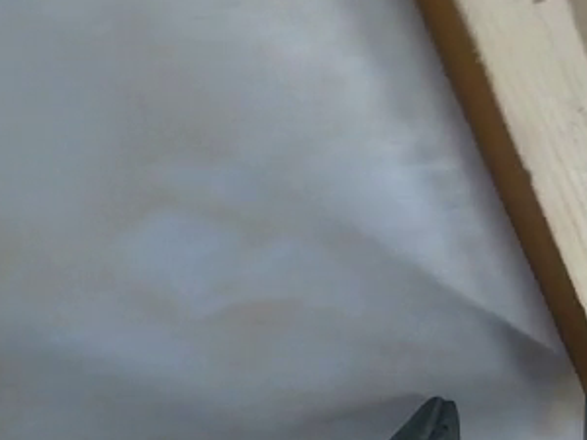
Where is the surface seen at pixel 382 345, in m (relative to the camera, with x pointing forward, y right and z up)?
(0.143, 0.015, -0.021)

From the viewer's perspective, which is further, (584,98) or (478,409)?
(478,409)

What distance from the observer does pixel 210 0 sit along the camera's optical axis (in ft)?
0.417

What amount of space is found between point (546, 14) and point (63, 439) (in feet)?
0.317

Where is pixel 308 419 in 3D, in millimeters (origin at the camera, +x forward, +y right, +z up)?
(144, 3, -34)

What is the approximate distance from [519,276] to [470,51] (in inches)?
1.66

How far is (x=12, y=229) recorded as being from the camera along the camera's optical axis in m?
0.131

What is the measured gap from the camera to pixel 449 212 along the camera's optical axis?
13.9cm

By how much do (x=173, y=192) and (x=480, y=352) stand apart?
0.057 m

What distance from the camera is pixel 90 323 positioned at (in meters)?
0.136

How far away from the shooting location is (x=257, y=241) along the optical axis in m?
0.136

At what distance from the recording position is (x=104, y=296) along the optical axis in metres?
0.135

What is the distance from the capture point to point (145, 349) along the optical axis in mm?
138

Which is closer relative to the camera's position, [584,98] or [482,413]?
[584,98]

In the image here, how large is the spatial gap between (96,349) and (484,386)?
63mm

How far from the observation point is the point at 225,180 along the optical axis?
13.3 centimetres

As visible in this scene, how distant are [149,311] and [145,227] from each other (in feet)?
0.043

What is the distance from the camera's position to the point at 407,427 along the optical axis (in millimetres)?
127

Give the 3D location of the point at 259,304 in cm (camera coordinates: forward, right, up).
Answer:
(13.8, -0.5, -1.3)

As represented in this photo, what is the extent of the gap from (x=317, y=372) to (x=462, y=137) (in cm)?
4.5
